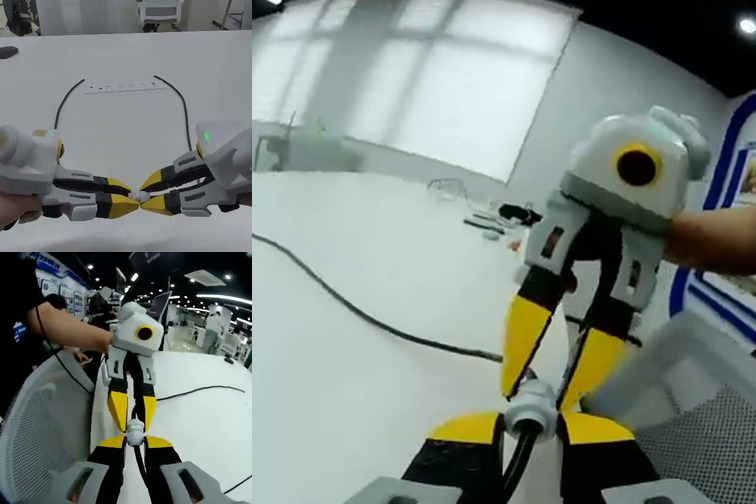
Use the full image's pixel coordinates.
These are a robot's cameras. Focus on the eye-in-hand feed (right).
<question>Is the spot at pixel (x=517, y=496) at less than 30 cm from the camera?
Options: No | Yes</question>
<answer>Yes</answer>
